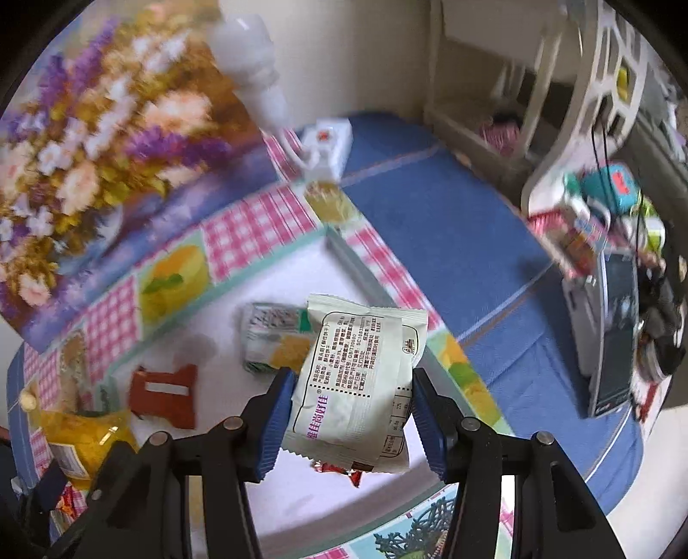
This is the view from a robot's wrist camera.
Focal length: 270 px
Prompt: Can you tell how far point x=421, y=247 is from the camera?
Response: The range from the camera to point x=421, y=247 is 25.2 cm.

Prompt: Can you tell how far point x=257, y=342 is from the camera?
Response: The range from the camera to point x=257, y=342 is 19.3 cm.

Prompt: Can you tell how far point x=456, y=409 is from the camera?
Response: The range from the camera to point x=456, y=409 is 8.2 cm.

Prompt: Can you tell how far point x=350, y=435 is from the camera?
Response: The range from the camera to point x=350, y=435 is 9.9 cm.

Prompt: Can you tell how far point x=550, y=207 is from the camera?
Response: The range from the camera to point x=550, y=207 is 27.3 cm.

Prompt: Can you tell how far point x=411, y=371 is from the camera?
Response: The range from the camera to point x=411, y=371 is 10.9 cm.

